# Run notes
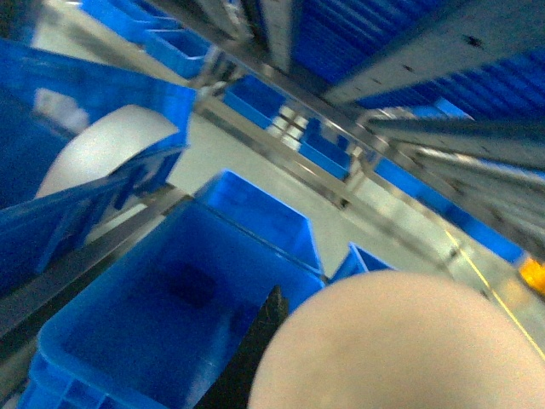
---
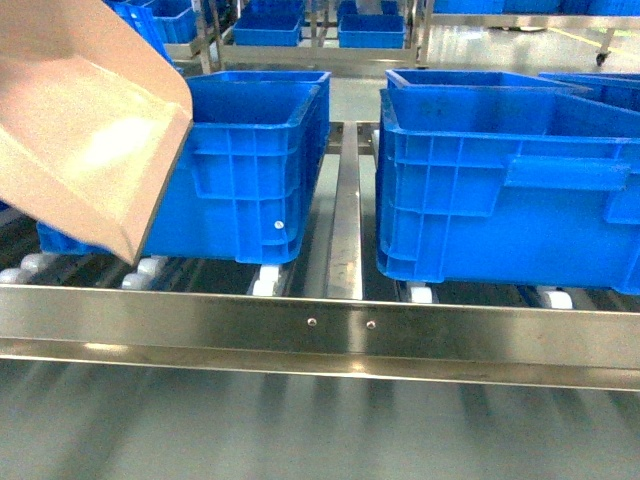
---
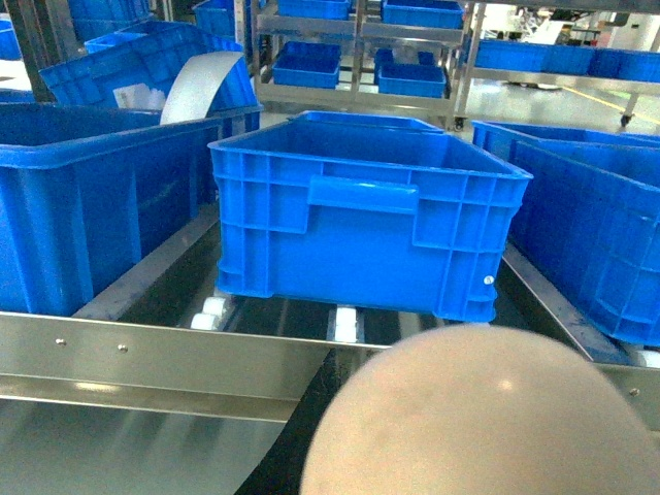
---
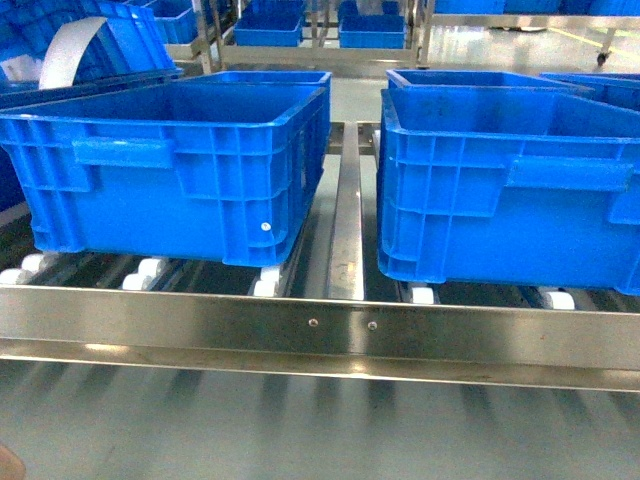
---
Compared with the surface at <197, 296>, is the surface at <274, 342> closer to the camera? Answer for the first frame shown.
yes
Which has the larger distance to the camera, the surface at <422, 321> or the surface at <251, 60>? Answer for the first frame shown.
the surface at <251, 60>
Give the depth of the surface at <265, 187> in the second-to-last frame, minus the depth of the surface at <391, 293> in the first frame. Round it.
13 inches
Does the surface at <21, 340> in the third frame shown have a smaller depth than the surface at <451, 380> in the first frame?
no
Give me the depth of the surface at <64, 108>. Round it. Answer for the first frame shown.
~25 inches
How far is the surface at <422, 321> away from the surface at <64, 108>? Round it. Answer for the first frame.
~29 inches
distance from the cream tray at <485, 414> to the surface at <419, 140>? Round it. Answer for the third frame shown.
~30 inches
